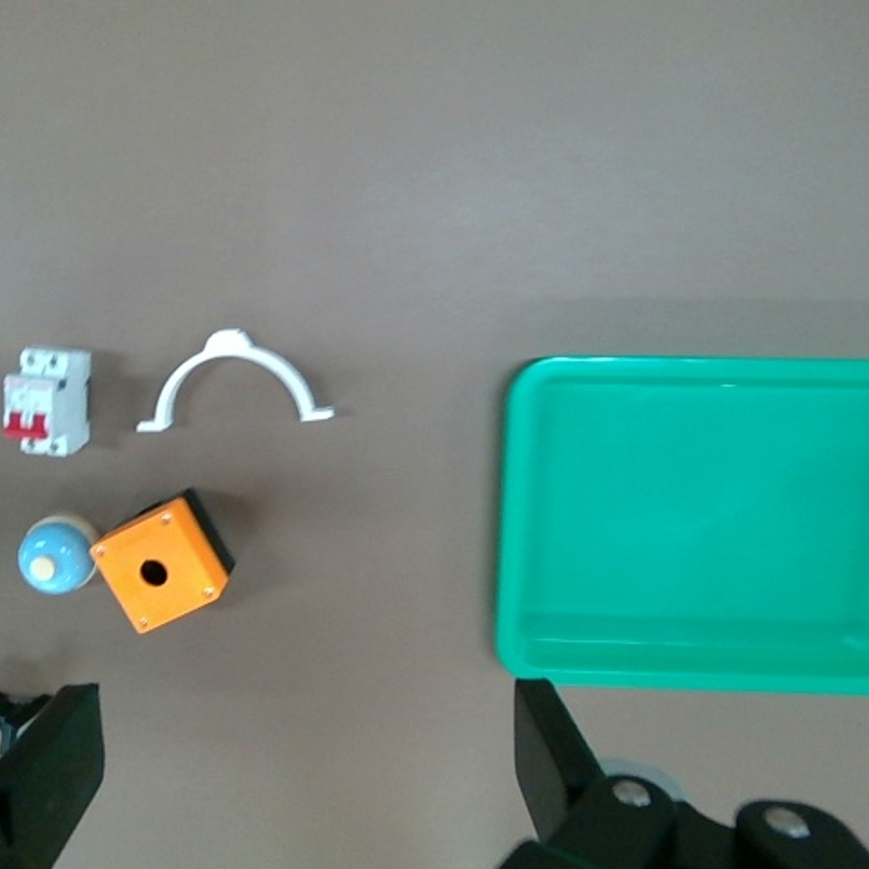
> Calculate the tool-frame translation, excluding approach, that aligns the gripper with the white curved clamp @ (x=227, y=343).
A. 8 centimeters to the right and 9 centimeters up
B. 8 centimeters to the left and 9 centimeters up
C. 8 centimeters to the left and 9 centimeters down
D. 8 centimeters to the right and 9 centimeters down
B. 8 centimeters to the left and 9 centimeters up
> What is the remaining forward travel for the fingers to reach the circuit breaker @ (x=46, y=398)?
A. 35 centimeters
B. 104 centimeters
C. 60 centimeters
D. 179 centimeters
A. 35 centimeters
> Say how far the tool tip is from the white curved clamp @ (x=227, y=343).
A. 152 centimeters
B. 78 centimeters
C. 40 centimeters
C. 40 centimeters
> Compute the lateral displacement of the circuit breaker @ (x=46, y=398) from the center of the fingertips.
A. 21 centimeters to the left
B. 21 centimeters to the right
A. 21 centimeters to the left
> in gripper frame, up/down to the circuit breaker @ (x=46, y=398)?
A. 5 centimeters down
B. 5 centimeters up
B. 5 centimeters up
